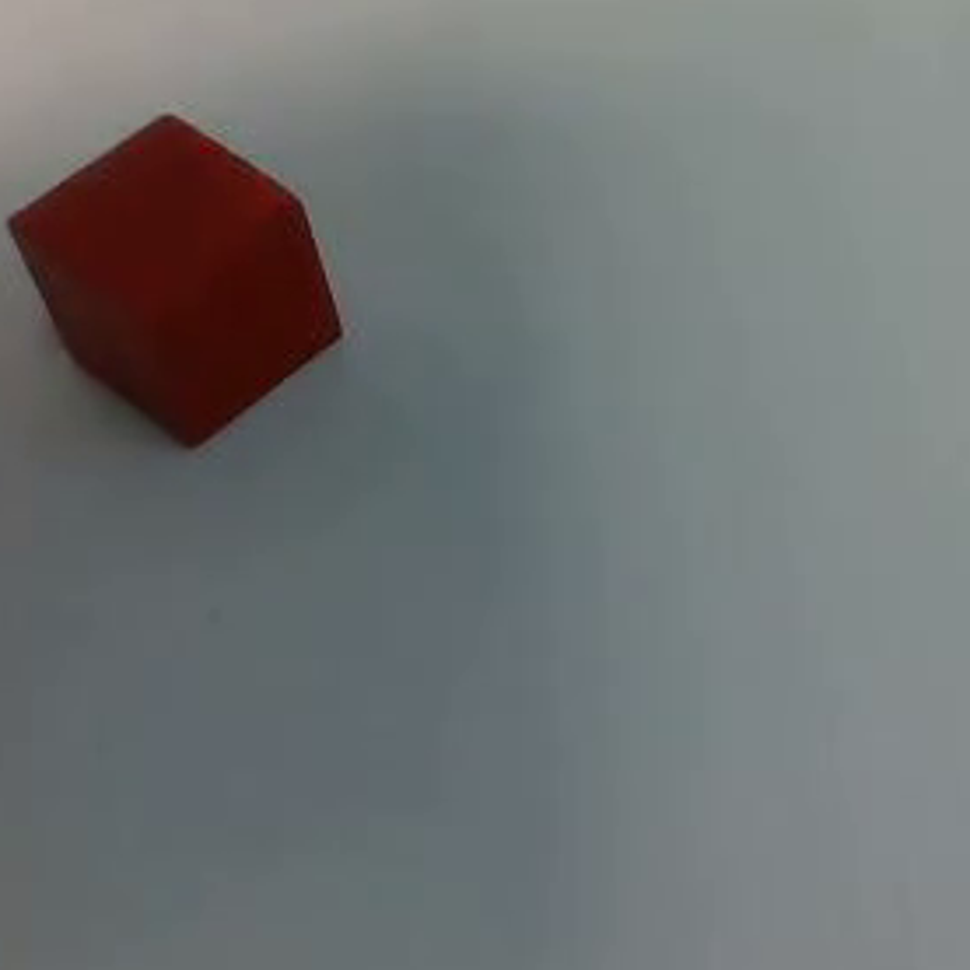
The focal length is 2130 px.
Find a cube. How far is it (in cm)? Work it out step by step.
Pixel: (173, 274)
Edge pixels: (100, 158), (266, 393)
Apparent size = sqrt((266 - 100)^2 + (393 - 158)^2) = 288 px
Real size ≈ 6.8 cm
Depth = focal length * real size / apparent size = 2130 * 6.8 / 288 = 50.3 cm
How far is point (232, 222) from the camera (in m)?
0.494
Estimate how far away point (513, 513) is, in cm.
49.7
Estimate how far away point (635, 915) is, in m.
0.428
